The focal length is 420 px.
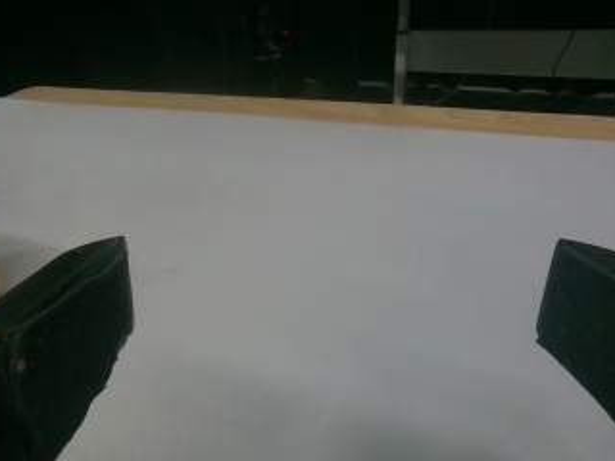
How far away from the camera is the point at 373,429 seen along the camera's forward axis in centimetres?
16.3

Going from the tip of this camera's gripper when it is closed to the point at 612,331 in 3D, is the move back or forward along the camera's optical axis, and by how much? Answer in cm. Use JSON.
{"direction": "back", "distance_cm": 4.5}

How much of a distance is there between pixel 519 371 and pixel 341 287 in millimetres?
90

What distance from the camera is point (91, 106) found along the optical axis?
0.481 metres

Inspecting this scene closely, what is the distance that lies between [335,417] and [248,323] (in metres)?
0.064

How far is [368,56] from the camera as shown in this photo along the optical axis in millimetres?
1755

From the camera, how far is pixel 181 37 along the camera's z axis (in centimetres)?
141.6

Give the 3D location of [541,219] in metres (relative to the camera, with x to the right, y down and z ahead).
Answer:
(0.141, -0.006, 0.258)

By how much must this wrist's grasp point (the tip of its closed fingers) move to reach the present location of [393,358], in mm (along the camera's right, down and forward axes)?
(34, 51, 76)

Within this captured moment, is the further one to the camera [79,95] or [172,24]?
[172,24]

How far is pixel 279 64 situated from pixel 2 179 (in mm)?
1716

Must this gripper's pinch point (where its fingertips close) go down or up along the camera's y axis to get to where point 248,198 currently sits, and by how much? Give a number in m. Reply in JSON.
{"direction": "up", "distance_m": 0.029}

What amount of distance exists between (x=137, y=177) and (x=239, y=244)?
13.4 centimetres

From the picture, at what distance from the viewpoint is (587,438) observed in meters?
0.156

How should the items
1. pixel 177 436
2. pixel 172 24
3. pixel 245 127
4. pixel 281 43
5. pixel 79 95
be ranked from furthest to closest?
pixel 281 43 → pixel 172 24 → pixel 79 95 → pixel 245 127 → pixel 177 436

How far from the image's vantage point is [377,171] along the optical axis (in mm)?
316

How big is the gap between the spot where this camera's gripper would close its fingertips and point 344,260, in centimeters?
13.0

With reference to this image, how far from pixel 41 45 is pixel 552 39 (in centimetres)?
152.0

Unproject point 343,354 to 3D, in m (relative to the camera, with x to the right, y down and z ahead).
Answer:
(0.016, 0.056, 0.191)

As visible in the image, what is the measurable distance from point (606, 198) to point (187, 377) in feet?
0.891

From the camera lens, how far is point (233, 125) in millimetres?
404

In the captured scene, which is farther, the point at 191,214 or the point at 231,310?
the point at 191,214

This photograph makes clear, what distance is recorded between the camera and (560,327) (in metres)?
0.079

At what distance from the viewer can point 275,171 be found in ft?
1.071

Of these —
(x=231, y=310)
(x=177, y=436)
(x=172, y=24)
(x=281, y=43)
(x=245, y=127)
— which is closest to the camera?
(x=177, y=436)

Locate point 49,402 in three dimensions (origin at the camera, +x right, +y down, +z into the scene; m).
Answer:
(-0.040, 0.027, 0.063)
